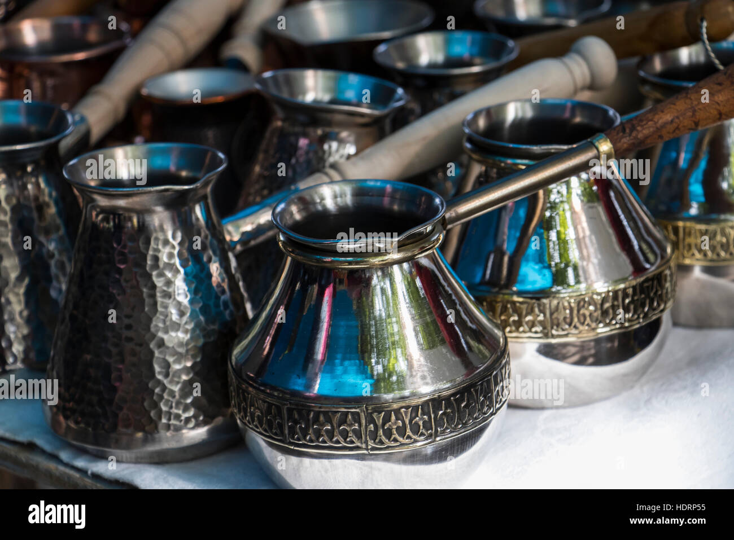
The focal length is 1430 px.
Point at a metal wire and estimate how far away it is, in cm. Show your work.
Position in the image: (708, 44)
Opposite edges: (701, 17), (719, 69)
Size in the image = √((719 − 701)² + (69 − 17)²) = 55 px
Actual size ≈ 2.4 cm
Distance from the camera = focal length × actual size ÷ size in the image = 1430 × 2.4 ÷ 55 = 62.4 cm
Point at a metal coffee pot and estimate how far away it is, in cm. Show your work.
Position in the image: (147, 308)
Opposite edges: (141, 460), (152, 145)
Size in the image = √((152 − 141)² + (460 − 145)²) = 315 px
Actual size ≈ 11.8 cm
Distance from the camera = focal length × actual size ÷ size in the image = 1430 × 11.8 ÷ 315 = 53.6 cm
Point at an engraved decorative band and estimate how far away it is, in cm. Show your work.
Position in the image: (371, 416)
Opposite edges: (245, 425), (505, 403)
Size in the image = √((505 − 245)² + (425 − 403)²) = 261 px
Actual size ≈ 9.0 cm
Distance from the camera = focal length × actual size ÷ size in the image = 1430 × 9.0 ÷ 261 = 49.3 cm
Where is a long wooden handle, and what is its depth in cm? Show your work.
Position in the image: (442, 130)
Opposite edges: (225, 232), (610, 51)
Size in the image = √((610 − 225)² + (232 − 51)²) = 425 px
Actual size ≈ 18.4 cm
Distance from the camera = focal length × actual size ÷ size in the image = 1430 × 18.4 ÷ 425 = 61.9 cm
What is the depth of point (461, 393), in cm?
49.4
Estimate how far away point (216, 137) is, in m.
0.70
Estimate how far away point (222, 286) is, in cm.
54.5
